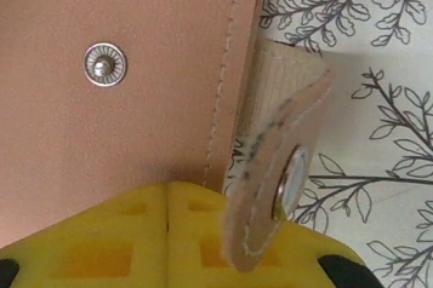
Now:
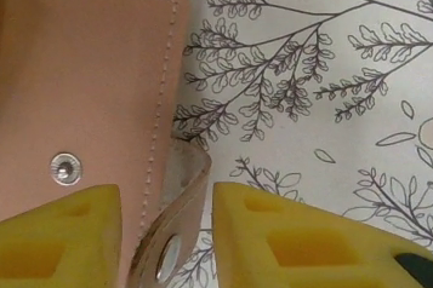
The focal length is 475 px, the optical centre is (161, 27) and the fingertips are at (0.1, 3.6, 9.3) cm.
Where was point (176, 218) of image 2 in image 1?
[301, 120]
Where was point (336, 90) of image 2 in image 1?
out of view
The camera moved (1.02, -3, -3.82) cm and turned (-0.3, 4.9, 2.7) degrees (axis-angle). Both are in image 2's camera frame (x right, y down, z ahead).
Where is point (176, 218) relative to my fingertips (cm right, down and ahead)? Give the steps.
Same point in image 1: (301, 120)
Lens distortion: small
Corrected for the turn = (301, 120) rotated by (0.3, -4.9, -2.7) degrees = (262, 110)
Parallax in y = 110 - 218 = -108 px
Pixels from centre = 110 - 27 = 83 px
Depth = (focal length × move down - pixels from centre × move ahead) / parallax = (475 × (-3) - 83 × (-3.82)) / (-108) = (-1425 - (-317.06)) / (-108) = -1107.94 / (-108) = 10.3 cm
Right of the camera = (x - centre x) × depth / focal length = (176 - 161) × 10.3 / 475 = 0.3 cm
Down from the camera = (y - centre y) × depth / focal length = (218 - 27) × 10.3 / 475 = 4.1 cm
From the fingertips = (right, down, depth) - fingertips = (0.3, 4.1, 10.3) - (0.1, 3.6, 9.3) = (0.2, 0.5, 1.0) cm
Between the fingers? maybe
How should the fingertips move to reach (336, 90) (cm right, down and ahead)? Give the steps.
Same point in image 1: out of view, so can't triangulate
Estimated depth ≈ 12.1 cm
Right of the camera = (x - centre x) × depth / focal length = (336 - 161) × 12.1 / 475 = 4.5 cm
Down from the camera = (y - centre y) × depth / focal length = (90 - 27) × 12.1 / 475 = 1.6 cm
From the fingertips = (right, down, depth) - fingertips = (4.5, 1.6, 12.1) - (0.1, 3.6, 9.3) = (4.4, -2.0, 2.8) cm
Between the fingers? no
